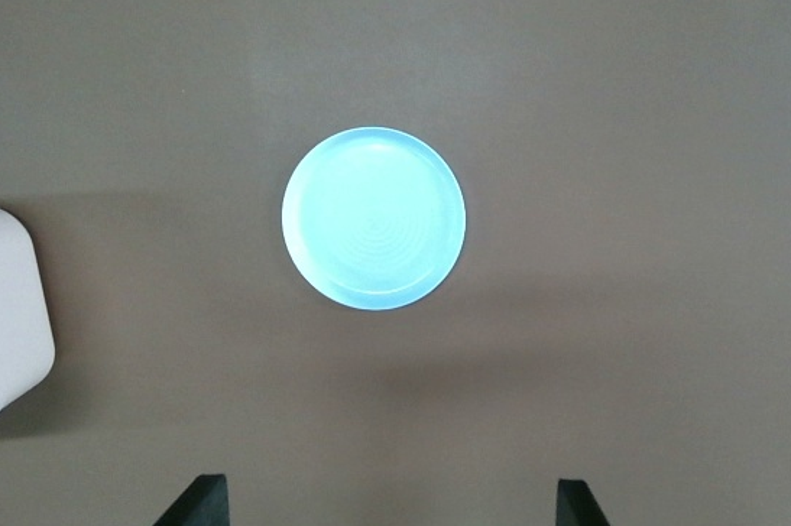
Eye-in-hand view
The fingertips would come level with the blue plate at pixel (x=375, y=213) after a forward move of 42.7 cm.
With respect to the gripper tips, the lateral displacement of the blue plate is 4.6 cm left.
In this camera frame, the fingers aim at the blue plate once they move up.
